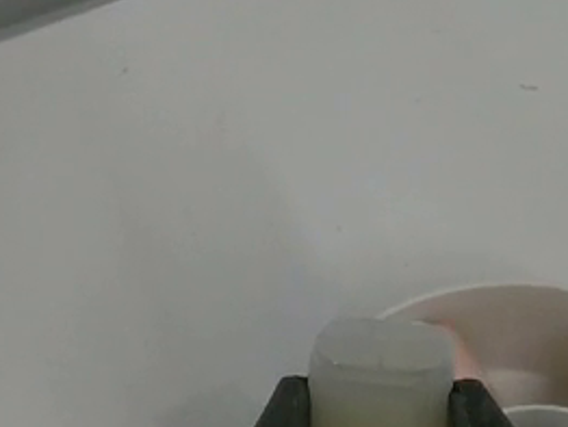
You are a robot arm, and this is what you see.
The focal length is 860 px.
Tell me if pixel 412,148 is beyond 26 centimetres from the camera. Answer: yep
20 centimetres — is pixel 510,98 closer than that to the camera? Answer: nope
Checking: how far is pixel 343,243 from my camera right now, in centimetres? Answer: 35.5 centimetres
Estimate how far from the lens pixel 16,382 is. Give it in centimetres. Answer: 34.2 centimetres
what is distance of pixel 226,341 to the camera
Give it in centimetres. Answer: 33.9 centimetres
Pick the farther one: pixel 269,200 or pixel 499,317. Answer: pixel 269,200
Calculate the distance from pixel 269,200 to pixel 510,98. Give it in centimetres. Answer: 11.8 centimetres
